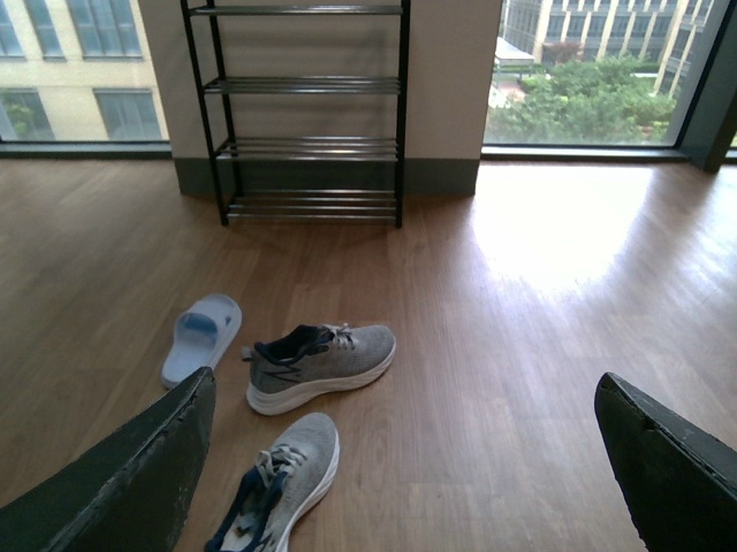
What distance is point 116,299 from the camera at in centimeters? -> 95.1 centimetres
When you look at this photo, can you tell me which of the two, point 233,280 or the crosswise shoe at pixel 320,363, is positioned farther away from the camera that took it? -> point 233,280
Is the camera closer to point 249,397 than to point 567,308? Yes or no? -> yes
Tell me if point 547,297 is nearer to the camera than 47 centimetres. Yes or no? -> no
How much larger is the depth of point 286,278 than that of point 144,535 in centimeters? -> 94.1 centimetres
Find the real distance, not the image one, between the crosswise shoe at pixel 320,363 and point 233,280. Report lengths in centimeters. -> 40.4 centimetres
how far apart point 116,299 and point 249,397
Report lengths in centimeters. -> 44.6 centimetres
